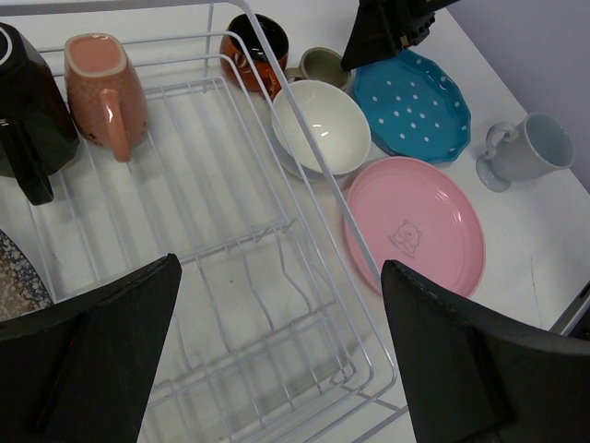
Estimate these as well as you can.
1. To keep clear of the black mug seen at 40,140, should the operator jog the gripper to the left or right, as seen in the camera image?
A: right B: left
A
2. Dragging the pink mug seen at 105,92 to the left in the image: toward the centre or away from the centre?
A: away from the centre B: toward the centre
A
